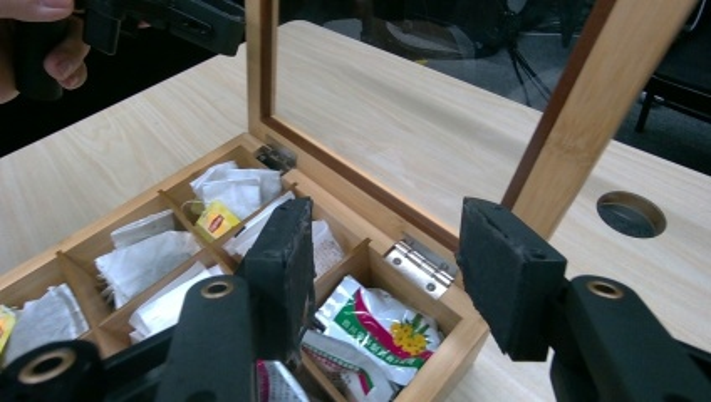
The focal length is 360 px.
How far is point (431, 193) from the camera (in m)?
0.20
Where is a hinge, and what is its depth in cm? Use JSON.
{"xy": [428, 273], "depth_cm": 19.7}
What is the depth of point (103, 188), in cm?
37.6
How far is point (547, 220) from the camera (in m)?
0.15
